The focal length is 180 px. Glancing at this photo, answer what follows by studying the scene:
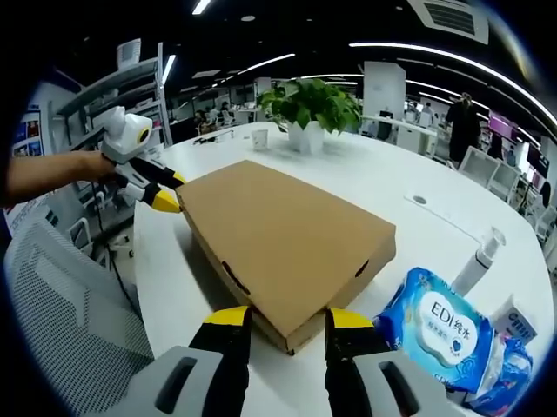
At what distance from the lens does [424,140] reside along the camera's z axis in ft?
7.18

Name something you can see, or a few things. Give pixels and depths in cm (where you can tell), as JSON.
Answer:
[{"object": "white pump bottle", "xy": [478, 261]}, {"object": "box", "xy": [283, 239], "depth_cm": 15.1}]

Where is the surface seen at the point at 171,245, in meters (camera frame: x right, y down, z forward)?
(-0.214, 0.042, 0.290)

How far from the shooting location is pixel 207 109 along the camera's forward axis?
483.0 cm

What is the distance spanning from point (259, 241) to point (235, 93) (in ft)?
21.96

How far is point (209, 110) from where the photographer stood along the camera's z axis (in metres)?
4.84

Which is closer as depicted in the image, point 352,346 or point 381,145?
point 352,346

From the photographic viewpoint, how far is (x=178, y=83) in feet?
12.54

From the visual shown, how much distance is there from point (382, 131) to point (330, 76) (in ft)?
9.94

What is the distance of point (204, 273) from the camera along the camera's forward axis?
0.800ft

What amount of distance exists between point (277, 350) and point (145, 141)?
346 millimetres

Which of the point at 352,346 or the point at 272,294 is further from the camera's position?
the point at 272,294

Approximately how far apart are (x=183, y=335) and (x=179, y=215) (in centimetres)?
27.7

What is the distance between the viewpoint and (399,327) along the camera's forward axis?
0.13 meters

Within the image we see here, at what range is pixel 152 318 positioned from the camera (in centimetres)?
17.6

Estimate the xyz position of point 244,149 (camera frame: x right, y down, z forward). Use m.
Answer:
(-0.186, -0.322, 0.755)

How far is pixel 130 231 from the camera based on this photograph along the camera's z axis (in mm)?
1538

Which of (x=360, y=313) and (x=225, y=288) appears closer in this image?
(x=360, y=313)
